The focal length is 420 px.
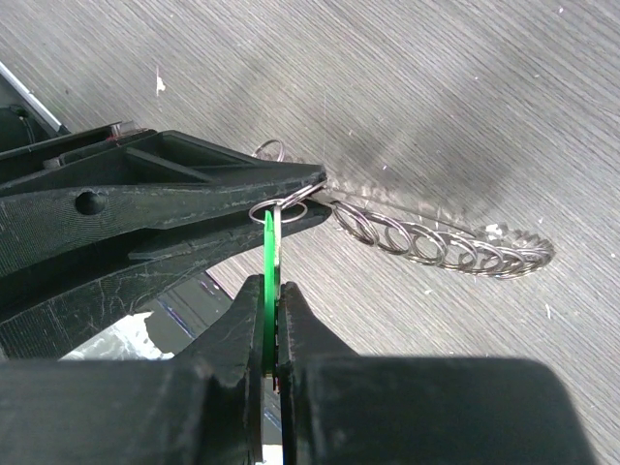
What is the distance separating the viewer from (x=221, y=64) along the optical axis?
319 mm

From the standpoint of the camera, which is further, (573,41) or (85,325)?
(573,41)

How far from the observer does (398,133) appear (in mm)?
290

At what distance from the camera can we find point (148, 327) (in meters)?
0.403

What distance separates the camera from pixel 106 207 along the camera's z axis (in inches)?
5.09

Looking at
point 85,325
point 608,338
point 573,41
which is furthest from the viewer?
point 608,338

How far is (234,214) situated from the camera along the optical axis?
150 millimetres

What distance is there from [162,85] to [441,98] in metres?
0.219

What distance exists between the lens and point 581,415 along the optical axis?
0.295 m

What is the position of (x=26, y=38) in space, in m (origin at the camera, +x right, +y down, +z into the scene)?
(-0.267, -0.183, 0.376)

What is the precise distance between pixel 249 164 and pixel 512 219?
0.193m

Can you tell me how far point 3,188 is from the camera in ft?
0.404

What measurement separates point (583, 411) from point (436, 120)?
0.726 ft

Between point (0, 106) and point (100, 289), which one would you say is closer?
point (100, 289)

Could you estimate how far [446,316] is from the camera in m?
0.309

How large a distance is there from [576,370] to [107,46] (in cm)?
43.8

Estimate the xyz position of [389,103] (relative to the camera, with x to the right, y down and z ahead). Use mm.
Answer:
(53, -87, 287)

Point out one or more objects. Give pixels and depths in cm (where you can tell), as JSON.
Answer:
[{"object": "thin silvery keyring", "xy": [287, 207]}, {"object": "keys", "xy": [443, 247], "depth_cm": 29.3}]
